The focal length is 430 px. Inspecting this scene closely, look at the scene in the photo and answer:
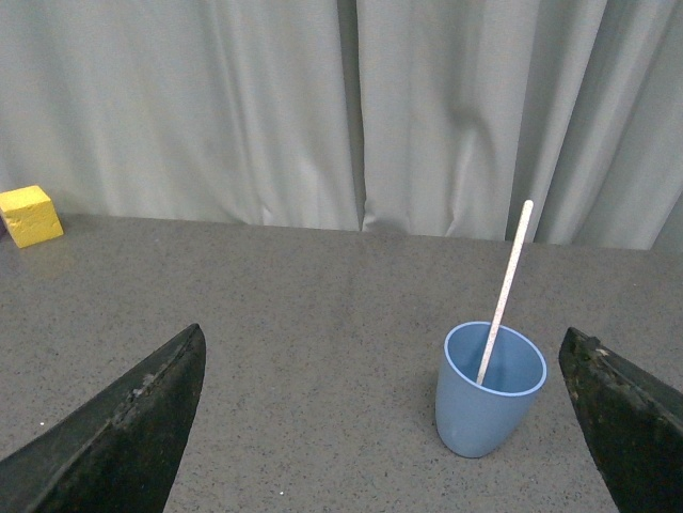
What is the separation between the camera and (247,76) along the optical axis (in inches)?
22.01

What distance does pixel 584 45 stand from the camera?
21.06 inches

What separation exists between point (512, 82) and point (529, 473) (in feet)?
1.51

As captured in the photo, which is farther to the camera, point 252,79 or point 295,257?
point 295,257

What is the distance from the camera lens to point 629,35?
53.4 centimetres

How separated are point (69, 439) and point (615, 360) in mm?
97

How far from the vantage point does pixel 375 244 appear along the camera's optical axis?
0.68m

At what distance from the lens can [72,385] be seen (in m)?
0.41

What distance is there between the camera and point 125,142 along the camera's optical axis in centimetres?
62.2

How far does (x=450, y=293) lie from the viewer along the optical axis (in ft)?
1.91

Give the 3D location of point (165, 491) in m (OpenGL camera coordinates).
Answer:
(-0.034, -0.044, -0.081)

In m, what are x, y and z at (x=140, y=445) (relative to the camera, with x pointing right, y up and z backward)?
(-0.034, -0.031, -0.071)

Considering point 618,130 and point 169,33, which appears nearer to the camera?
point 169,33

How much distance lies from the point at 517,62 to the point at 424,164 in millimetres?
176

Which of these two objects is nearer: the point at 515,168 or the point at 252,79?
the point at 252,79

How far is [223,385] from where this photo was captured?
42.3 cm

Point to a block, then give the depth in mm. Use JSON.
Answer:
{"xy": [29, 214], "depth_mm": 596}

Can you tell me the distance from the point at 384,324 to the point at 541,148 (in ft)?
1.18
